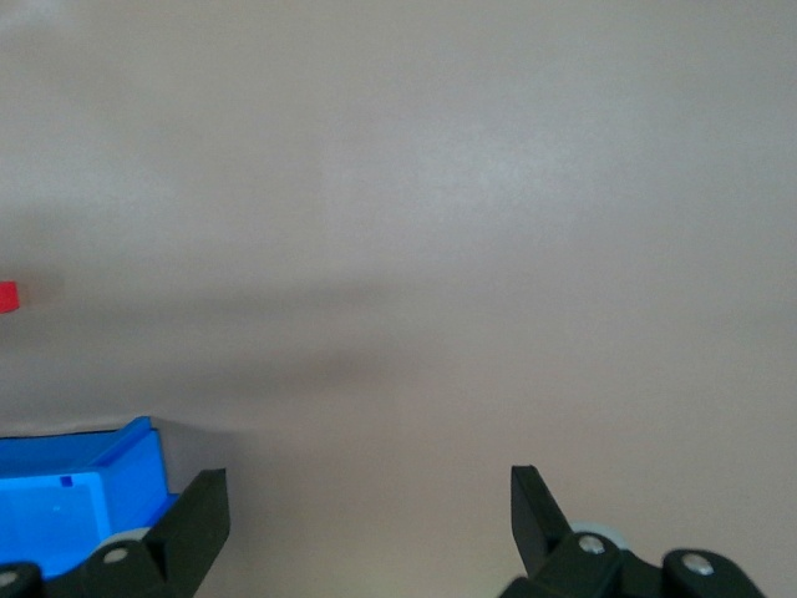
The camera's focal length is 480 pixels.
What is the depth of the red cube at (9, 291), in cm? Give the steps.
Actual size ≈ 3.9 cm
Edge pixels: (9, 280), (9, 312)
Size in the image = 312 - 280 = 32 px
Depth = focal length * actual size / size in the image = 480 * 3.9 / 32 = 58.5 cm
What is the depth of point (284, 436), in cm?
64.1
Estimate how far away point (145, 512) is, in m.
0.591
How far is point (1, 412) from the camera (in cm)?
64.9
